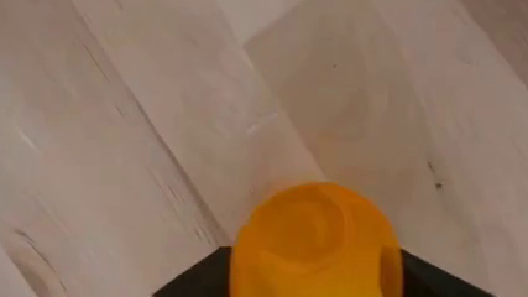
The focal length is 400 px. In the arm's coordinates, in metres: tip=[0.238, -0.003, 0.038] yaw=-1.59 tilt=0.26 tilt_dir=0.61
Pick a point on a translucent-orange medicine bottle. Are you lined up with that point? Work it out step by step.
Translucent-orange medicine bottle: at (315, 277)
Going straight down, the gripper lands at: (312, 261)
Error right in the image ≈ 0.002 m
Error up in the image ≈ 0.002 m
Image right, in the arm's axes = (cos(yaw), sin(yaw)) = (cos(-1.59), sin(-1.59)) = (-0.019, -1.000)
Image up, in the arm's axes = (-sin(yaw), cos(yaw)) = (1.000, -0.019)
Move = error right · image right + error up · image up = 0.002 · (-0.019, -1.000) + 0.002 · (1.000, -0.019) = (0.002, -0.002) m
Target = tip + move = (0.238, -0.003) + (0.002, -0.002) = (0.240, -0.005) m
Distance to move = √(0.002² + (-0.002)²) = 0.003 m
Lined up (within 0.02 m)? 0.003 < 0.02, so yes
